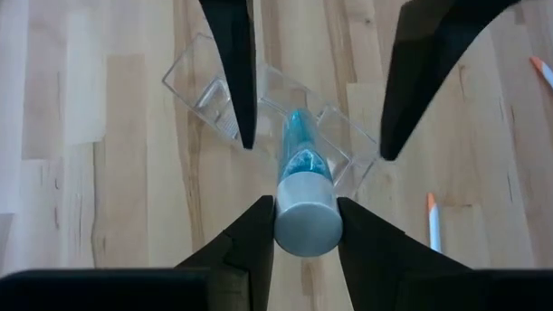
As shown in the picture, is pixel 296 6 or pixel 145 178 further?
pixel 296 6

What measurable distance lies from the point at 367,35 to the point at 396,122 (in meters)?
0.25

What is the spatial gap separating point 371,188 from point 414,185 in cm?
4.6

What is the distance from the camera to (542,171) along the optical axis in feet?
1.03

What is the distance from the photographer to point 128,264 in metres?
0.29

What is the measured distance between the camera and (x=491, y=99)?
0.33m

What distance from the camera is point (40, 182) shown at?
30.2 centimetres

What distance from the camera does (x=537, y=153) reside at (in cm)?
31.8

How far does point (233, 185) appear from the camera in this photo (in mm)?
306

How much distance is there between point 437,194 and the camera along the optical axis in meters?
0.31

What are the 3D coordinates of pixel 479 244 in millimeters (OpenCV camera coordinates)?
(212, 93, 302)

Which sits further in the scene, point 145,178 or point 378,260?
point 145,178

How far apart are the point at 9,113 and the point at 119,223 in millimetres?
170

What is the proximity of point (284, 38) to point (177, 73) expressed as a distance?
0.412 feet

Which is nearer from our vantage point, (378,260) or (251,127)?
(378,260)

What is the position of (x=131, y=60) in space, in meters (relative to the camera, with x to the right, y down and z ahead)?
(-0.160, -0.106, 0.324)

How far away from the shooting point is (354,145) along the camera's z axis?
316 mm

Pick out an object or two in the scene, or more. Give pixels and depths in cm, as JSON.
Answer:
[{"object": "small blue tube", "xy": [297, 150], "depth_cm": 12.0}]
